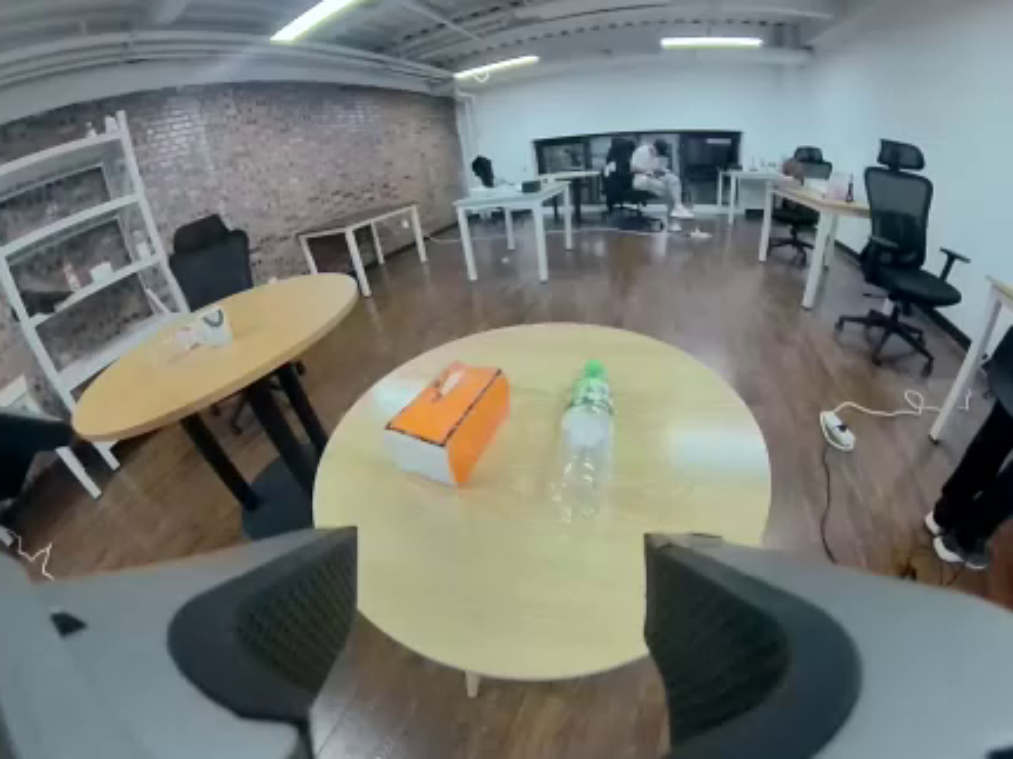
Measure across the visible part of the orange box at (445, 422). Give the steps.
Real span ≈ 14.6 cm
Endpoints: (415, 471), (479, 367)
Span in the image = √((479 − 415)² + (471 − 367)²) = 122 px
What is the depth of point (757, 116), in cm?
375.8
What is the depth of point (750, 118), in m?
3.829
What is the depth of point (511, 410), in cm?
48.7
